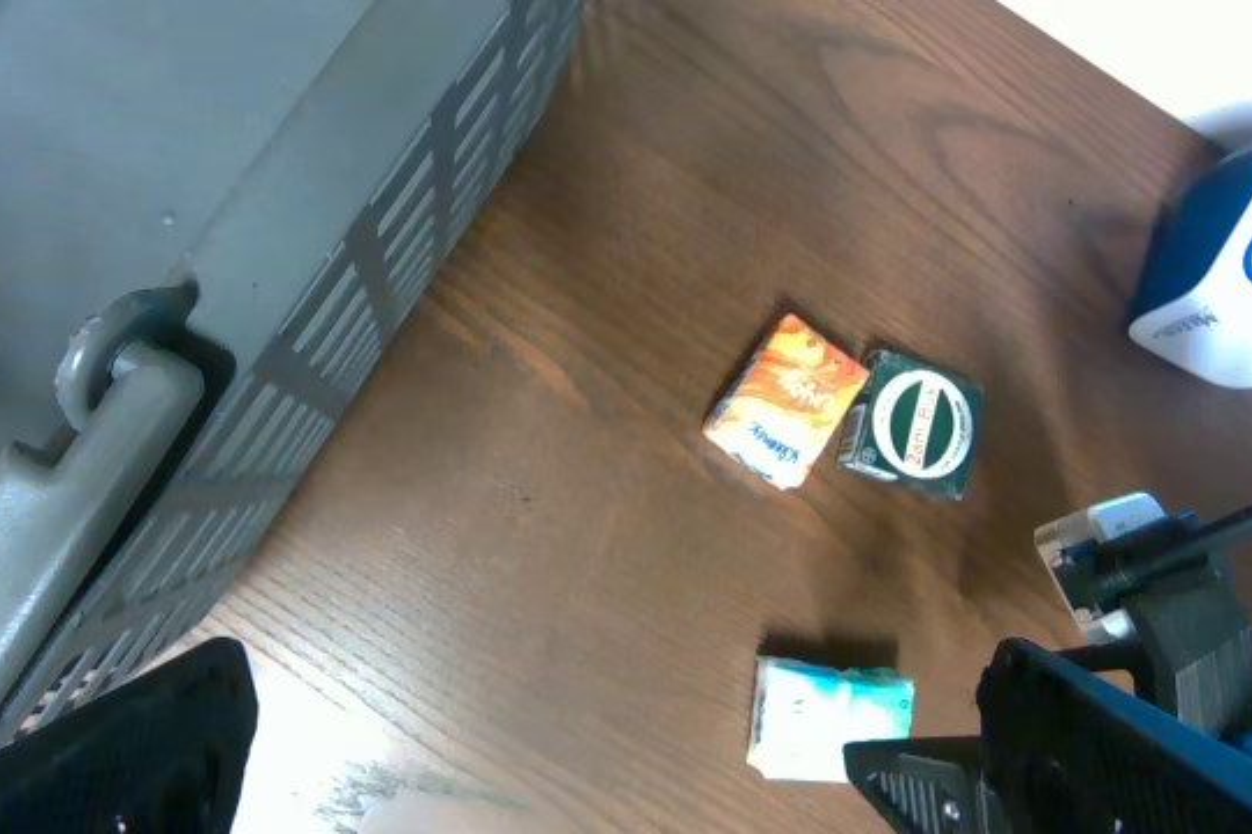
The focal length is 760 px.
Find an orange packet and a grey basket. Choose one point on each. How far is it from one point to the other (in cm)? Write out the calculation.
Orange packet: at (777, 415), depth ≈ 36.9 cm
Grey basket: at (297, 188), depth ≈ 17.5 cm
Offset in the image plane ≈ 16.3 cm
Depth offset = 36.9 − 17.5 = 19.4 cm
Straight-line distance = √(offset in the image plane² + depth offset²) = √(16.3² + 19.4²) = 25.3 cm
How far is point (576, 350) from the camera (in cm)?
38.9
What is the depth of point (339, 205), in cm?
17.7
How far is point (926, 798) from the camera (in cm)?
25.9
